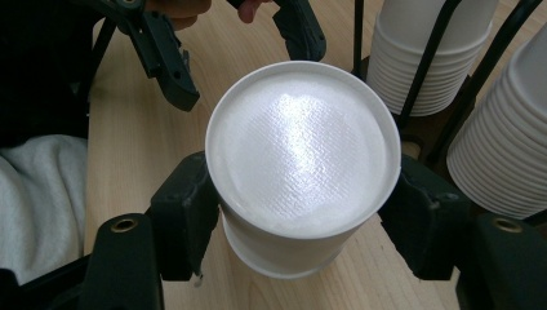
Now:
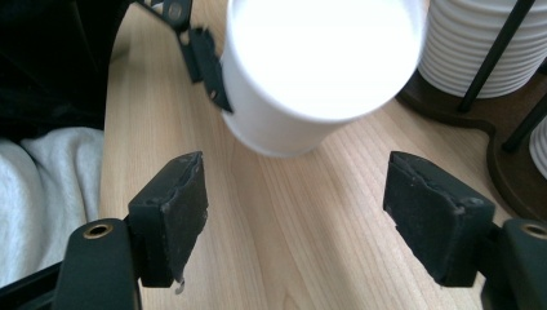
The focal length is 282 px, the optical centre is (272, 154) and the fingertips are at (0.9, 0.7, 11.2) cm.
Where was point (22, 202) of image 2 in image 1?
[15, 201]
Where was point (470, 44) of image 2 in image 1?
[400, 74]
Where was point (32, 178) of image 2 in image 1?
[18, 182]
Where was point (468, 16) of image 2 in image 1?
[396, 53]
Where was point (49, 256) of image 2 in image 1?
[45, 246]
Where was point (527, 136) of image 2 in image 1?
[443, 149]
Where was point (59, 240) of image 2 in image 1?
[52, 232]
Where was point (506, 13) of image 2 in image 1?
[421, 54]
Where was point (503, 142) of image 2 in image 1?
[428, 154]
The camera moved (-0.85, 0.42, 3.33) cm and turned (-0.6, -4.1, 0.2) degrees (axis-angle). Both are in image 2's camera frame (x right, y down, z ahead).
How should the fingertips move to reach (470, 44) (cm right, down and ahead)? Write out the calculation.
In image 1: (400, 74)
Lens distortion: small
Corrected for the turn = (400, 74) rotated by (0.6, 4.1, -0.2) degrees = (425, 67)
Parallax in x = 425 - 470 = -45 px
Pixels from centre = 425 - 272 = 153 px
Depth = (focal length * move right - pixels from centre * move ahead) / parallax = (282 * (-0.85) - 153 * 3.33) / (-45) = (-239.7 - 509.49) / (-45) = -749.19 / (-45) = 16.6 cm
Right of the camera ~ 11.8 cm
Down from the camera ~ -6.6 cm
From the fingertips = (right, down, depth) - fingertips = (11.8, -6.6, 16.6) - (0.9, 0.7, 11.2) = (10.9, -7.3, 5.4) cm
Between the fingers? no
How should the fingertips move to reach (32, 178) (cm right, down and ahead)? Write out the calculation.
In image 1: (18, 182)
Lens distortion: small
Corrected for the turn = (18, 182) rotated by (0.6, 4.1, -0.2) degrees = (53, 178)
Parallax in x = 53 - 32 = 21 px
Pixels from centre = 53 - 272 = -219 px
Depth = (focal length * move right - pixels from centre * move ahead) / parallax = (282 * (-0.85) - (-219) * 3.33) / 21 = (-239.7 - (-729.27)) / 21 = 489.57 / 21 = 23.3 cm
Right of the camera ~ -20.1 cm
Down from the camera ~ 2.0 cm
From the fingertips = (right, down, depth) - fingertips = (-20.1, 2.0, 23.3) - (0.9, 0.7, 11.2) = (-21.0, 1.3, 12.1) cm
Between the fingers? no
